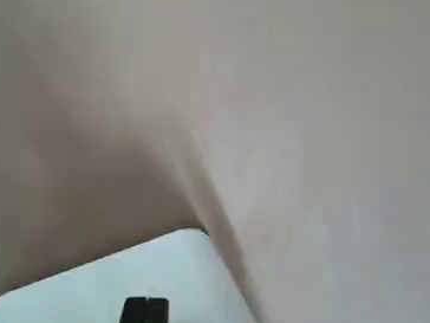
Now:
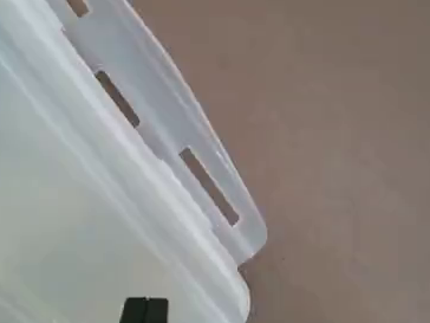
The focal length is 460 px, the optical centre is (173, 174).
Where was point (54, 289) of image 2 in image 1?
out of view
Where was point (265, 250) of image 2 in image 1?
out of view
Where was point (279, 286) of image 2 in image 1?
out of view
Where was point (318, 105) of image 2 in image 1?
out of view
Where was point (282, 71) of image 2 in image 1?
out of view
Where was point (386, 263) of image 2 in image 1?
out of view
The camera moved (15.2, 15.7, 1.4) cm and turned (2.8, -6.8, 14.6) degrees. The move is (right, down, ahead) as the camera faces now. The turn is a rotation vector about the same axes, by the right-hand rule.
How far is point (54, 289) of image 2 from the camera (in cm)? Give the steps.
Same point in image 1: out of view, so can't triangulate
Estimated depth ≈ 28.9 cm
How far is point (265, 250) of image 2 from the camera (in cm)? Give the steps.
Same point in image 1: out of view, so can't triangulate
Estimated depth ≈ 31.2 cm
